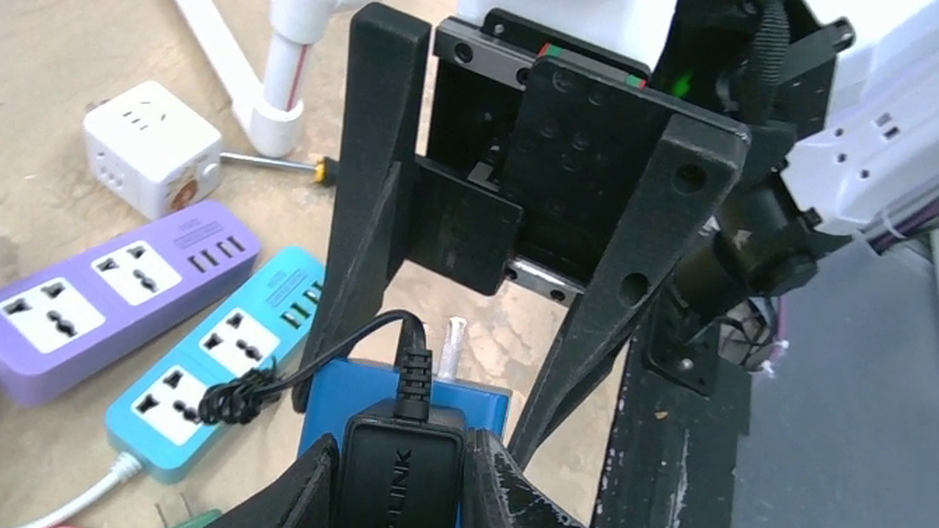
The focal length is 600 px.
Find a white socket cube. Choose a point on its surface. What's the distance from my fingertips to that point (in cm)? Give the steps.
Where the fingertips would meet: pixel (409, 440), depth ≈ 14.8 cm
White socket cube: pixel (150, 144), depth ≈ 35.0 cm
Ahead = object depth - fingertip depth = 35.0 - 14.8 = 20.2 cm
Right of the fingertips ≈ -16.3 cm
Down from the fingertips ≈ -13.9 cm
Straight-line distance = √(ahead² + right² + down²) = √(20.2² + (-16.3)² + (-13.9)²) = 29.4 cm
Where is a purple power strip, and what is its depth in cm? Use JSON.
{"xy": [105, 294], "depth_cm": 31.1}
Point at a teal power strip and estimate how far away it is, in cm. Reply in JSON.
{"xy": [224, 357], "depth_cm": 34.1}
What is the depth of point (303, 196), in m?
0.45
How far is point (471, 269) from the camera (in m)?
0.23
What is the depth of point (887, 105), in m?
0.37
